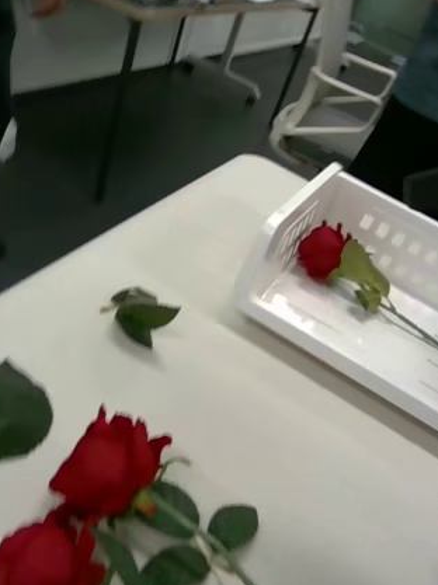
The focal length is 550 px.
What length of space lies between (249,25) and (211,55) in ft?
1.16

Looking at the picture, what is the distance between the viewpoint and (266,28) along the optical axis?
399.0 centimetres

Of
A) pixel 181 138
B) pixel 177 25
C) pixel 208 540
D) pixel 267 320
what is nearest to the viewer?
pixel 208 540

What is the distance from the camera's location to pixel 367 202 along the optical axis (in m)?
0.76

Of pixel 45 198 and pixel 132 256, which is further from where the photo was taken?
pixel 45 198

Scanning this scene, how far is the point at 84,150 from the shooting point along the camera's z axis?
7.715 ft

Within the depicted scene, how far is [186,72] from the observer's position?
11.493 ft

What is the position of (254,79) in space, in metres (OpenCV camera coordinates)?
(0.248, -1.487, 3.791)

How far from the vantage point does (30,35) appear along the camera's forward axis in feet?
7.79

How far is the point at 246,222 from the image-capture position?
0.81 meters

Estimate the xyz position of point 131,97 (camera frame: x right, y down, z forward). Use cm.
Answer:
(-47.4, -105.7, 293.8)

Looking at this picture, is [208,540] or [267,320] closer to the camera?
[208,540]

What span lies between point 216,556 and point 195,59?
3.51 metres

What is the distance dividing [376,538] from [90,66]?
2.81 m

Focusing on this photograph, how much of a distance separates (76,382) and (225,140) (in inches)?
100.20

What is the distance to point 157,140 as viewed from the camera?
2.64 metres

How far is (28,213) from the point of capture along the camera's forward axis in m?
1.90

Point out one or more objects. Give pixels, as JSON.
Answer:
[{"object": "white chair", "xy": [326, 105]}]
